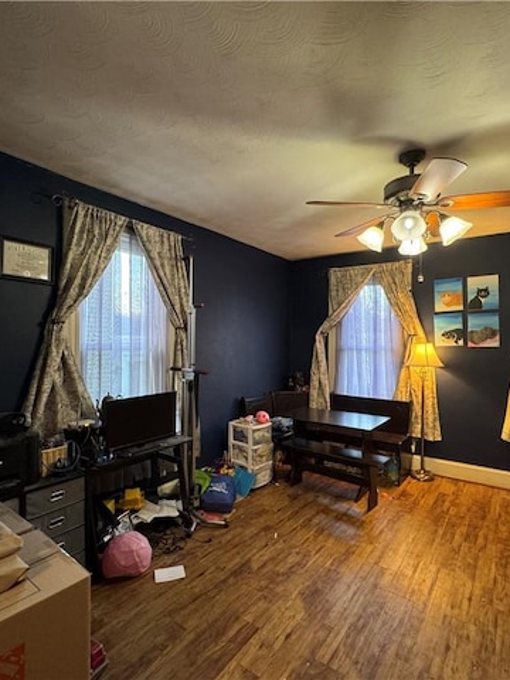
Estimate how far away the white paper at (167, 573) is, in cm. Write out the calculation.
Endpoints: (153, 577), (185, 571)
True size ≈ 20.4 cm
Size in the image = sqrt((185 - 153)^2 + (577 - 571)^2) = 33 px
Focal length ≈ 370 px
Distance from the camera = focal length * true size / size in the image = 370 * 20.4 / 33 = 228.7 cm
